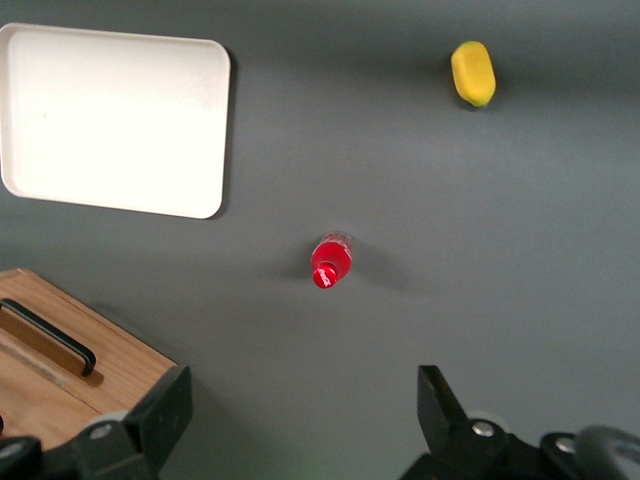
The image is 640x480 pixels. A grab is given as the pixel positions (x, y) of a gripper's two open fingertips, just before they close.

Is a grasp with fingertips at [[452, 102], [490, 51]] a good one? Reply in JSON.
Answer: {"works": true}

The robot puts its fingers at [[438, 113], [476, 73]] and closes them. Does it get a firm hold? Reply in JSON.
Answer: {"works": false, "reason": "finger_hits_object"}

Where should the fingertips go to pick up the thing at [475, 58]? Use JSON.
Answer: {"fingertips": [[444, 59], [496, 92]]}

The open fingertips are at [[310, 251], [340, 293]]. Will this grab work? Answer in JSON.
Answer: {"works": true}

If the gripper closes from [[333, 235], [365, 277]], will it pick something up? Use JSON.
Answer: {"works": false, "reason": "misses"}

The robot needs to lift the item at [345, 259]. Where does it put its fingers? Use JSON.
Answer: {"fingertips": [[309, 259], [351, 274]]}

